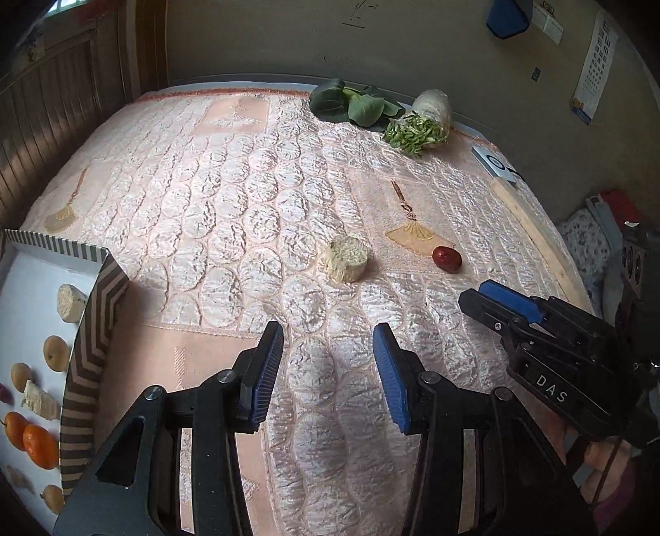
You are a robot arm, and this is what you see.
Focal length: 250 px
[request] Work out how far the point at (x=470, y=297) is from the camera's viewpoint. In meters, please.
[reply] Estimated at 0.154 meters.
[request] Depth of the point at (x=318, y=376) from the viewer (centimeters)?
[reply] 14.3 centimeters from the camera.
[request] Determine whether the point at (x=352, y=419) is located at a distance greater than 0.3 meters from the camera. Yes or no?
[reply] no
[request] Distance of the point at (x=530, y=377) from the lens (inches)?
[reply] Close to 3.4 inches.
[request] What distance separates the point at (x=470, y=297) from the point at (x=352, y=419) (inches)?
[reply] The distance is about 4.4 inches.
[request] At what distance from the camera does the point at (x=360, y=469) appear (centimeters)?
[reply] Looks like 11.4 centimeters.
